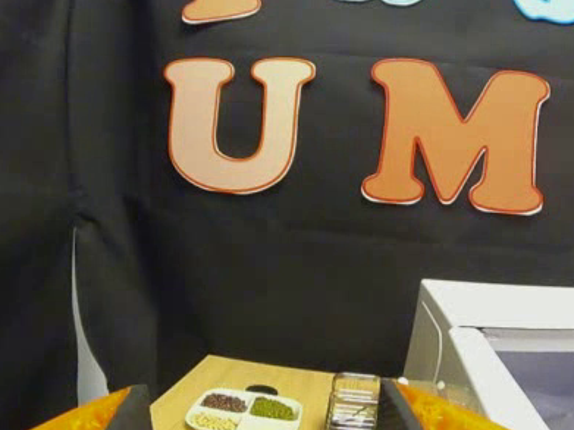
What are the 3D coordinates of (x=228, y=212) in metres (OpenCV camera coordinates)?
(-0.122, -0.006, 0.974)

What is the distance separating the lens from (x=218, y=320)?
1.008 m

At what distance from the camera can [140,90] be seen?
1043mm

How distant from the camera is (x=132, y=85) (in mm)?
1052

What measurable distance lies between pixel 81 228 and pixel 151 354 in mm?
406

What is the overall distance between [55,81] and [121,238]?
45.5 centimetres

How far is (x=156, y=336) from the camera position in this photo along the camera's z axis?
3.689 feet

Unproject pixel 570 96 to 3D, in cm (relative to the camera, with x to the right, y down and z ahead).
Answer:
(59.5, -26.9, 82.2)

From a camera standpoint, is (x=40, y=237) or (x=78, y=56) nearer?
(x=40, y=237)

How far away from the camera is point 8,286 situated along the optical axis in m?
0.787

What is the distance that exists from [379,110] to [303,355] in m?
0.598

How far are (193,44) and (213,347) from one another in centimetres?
77.4

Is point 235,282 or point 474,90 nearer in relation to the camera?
point 474,90

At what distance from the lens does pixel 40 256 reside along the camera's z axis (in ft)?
2.921

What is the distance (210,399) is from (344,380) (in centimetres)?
21.1

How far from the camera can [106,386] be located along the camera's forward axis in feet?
3.599

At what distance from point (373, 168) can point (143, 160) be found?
0.526 meters

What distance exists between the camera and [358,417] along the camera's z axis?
1.940 feet

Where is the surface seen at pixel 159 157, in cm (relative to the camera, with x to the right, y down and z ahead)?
(-28.7, -14.5, 101.9)

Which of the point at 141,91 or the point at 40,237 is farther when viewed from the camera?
the point at 141,91

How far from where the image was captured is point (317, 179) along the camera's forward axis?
92.7 centimetres
